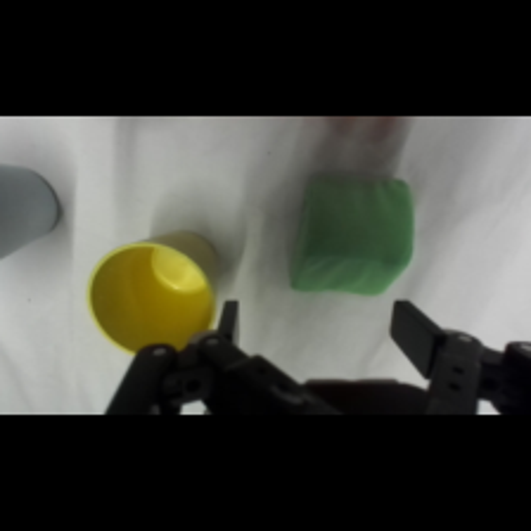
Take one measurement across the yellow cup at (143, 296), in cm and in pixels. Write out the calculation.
True size ≈ 9.6 cm
Edges: (88, 302), (211, 289)
Size in pixels = √((211 − 88)² + (302 − 289)²) = 124 px
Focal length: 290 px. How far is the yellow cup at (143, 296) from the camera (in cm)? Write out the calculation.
Distance = focal length × true size ÷ size in pixels = 290 × 9.6 ÷ 124 = 22.5 cm
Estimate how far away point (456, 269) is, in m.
0.25
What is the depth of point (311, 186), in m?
0.22
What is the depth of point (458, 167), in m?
0.23
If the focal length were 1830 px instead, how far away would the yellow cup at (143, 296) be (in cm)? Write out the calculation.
Distance = focal length × true size ÷ size in pixels = 1830 × 9.6 ÷ 124 = 141.7 cm
